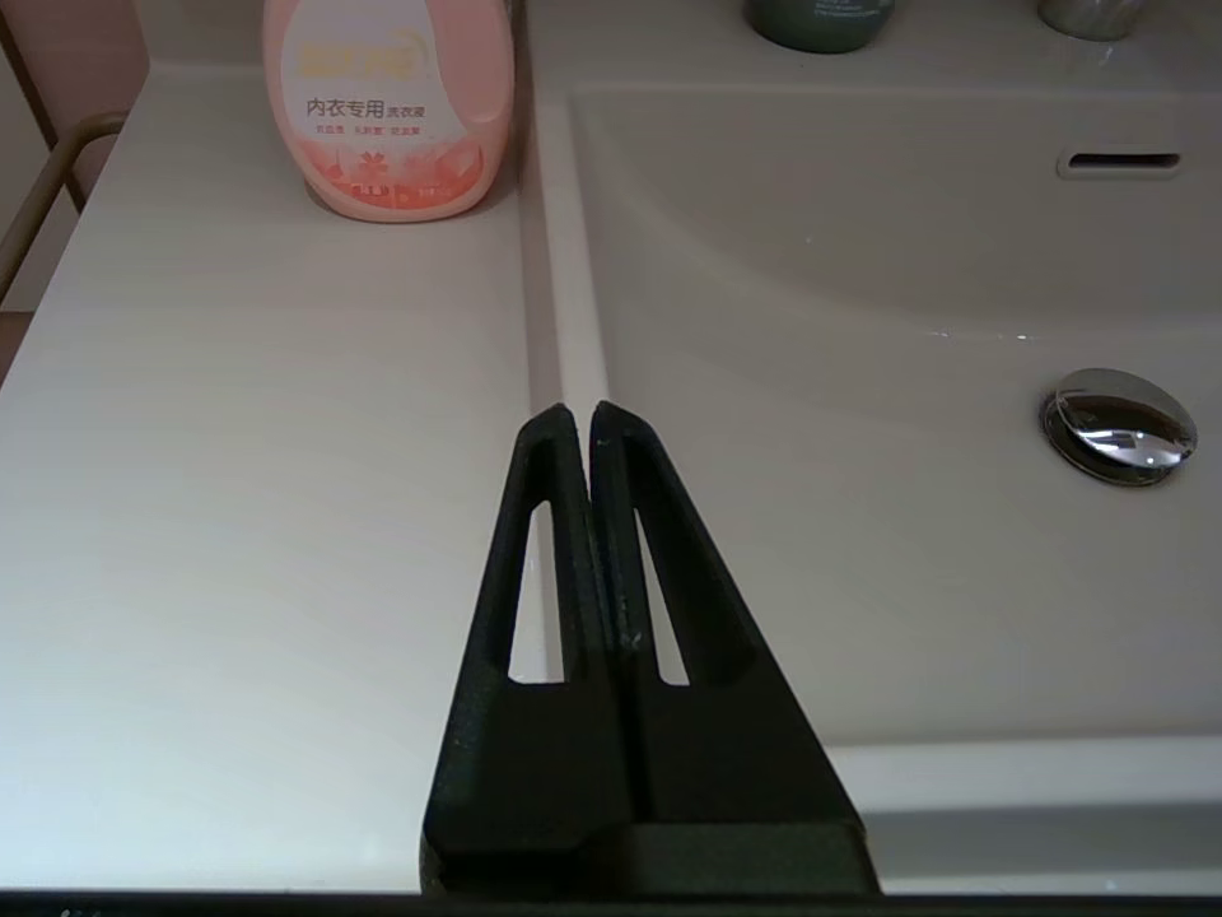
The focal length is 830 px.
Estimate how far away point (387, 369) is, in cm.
38.7
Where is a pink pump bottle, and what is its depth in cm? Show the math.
Pixel: (387, 108)
Edge pixels: (273, 110), (511, 110)
Size in the image = 511 - 273 = 238 px
Physical size ≈ 11.5 cm
Depth = focal length * physical size / size in the image = 830 * 11.5 / 238 = 40.1 cm
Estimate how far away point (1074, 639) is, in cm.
35.6
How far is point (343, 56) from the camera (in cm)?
37.0
